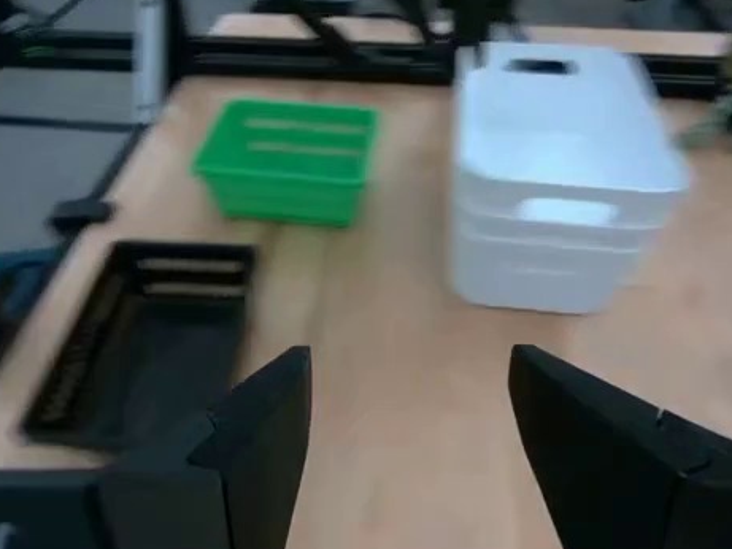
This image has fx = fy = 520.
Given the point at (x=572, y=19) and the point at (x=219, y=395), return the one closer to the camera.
the point at (x=219, y=395)
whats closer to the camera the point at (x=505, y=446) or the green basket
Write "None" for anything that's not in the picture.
the point at (x=505, y=446)
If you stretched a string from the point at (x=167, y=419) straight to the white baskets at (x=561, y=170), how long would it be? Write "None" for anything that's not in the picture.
around 11.8 inches
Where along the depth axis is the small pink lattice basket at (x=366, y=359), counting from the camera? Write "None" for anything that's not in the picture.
None
